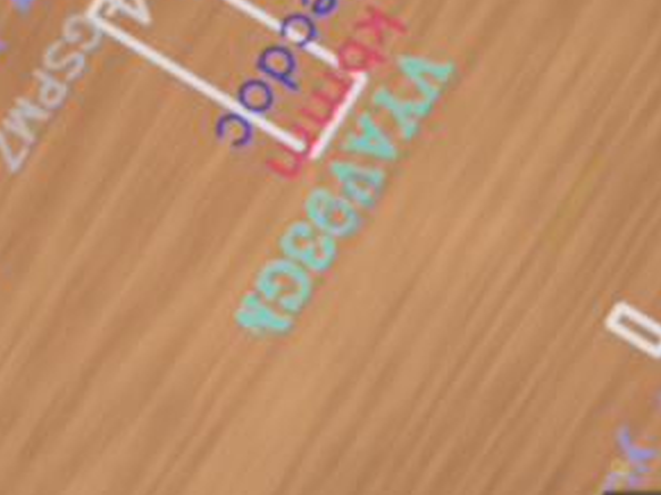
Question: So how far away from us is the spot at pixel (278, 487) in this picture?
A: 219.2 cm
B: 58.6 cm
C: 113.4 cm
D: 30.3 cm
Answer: D

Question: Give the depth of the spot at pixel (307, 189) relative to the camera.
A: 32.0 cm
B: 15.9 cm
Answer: A

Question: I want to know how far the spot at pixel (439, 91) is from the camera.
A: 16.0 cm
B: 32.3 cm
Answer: B

